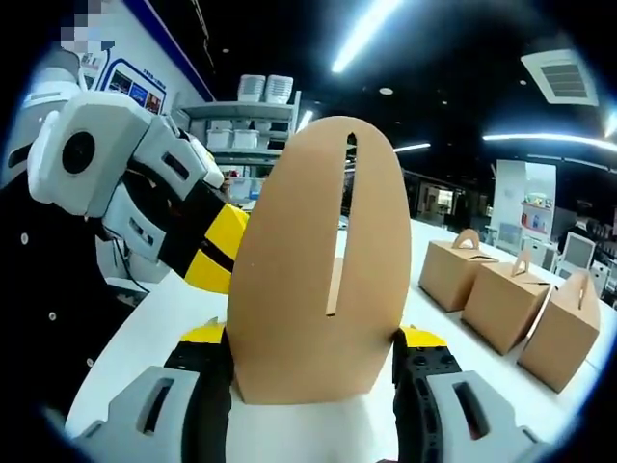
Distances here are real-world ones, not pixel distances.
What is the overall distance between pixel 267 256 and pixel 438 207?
18.356ft

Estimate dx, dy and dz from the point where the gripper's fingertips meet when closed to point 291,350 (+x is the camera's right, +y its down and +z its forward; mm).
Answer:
(-22, 3, -39)

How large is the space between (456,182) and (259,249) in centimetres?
568.8

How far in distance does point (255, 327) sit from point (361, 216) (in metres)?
0.068

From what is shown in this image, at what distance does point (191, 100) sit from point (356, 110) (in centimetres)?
305.4

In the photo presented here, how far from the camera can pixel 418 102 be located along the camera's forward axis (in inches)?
101.13

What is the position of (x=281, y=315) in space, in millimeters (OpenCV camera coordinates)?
(-14, 36, 83)

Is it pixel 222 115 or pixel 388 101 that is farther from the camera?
pixel 388 101

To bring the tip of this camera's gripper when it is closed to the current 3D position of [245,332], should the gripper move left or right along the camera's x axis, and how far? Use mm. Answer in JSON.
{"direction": "left", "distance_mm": 43}

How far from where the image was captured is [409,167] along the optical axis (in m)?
5.000

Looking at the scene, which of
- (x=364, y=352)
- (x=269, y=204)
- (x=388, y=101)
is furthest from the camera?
(x=388, y=101)

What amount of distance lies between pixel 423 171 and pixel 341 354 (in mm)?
5792

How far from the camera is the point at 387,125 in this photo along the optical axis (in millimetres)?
3887

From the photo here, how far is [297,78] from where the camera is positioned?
2587 millimetres

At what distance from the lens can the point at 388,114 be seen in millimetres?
3328

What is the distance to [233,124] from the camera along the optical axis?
3302 millimetres

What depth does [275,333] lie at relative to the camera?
0.085 m

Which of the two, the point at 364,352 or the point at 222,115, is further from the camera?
the point at 222,115

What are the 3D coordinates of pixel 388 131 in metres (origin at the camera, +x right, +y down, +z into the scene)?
(1.787, -2.398, 4.138)

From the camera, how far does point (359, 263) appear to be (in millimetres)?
87

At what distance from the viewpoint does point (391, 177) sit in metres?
0.085

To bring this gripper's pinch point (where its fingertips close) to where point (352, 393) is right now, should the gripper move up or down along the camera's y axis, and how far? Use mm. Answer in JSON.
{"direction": "down", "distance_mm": 60}

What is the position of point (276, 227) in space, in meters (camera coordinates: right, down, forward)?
(-0.014, -0.002, 0.076)

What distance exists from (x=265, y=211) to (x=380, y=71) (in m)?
3.119

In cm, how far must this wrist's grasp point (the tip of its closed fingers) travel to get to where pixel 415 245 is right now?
58.7

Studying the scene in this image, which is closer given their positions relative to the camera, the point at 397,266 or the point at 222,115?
the point at 397,266

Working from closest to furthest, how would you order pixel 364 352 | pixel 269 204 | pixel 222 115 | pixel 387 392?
pixel 269 204
pixel 364 352
pixel 387 392
pixel 222 115
